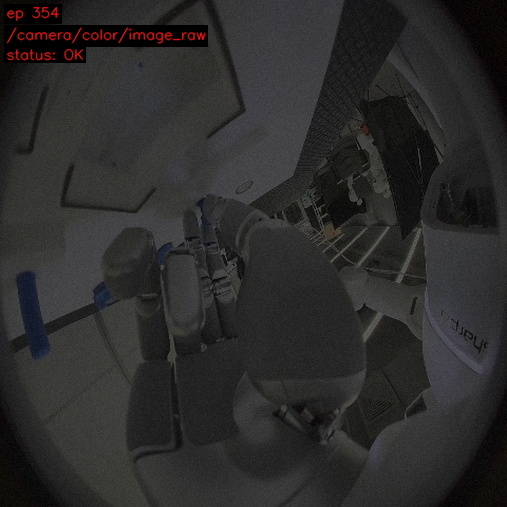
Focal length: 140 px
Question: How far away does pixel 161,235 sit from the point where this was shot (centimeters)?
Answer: 14.3

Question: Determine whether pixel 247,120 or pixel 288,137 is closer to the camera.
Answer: pixel 247,120

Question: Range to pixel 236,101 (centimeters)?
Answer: 4.1

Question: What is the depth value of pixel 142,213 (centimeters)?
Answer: 9.0

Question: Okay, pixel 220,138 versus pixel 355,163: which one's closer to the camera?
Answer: pixel 220,138

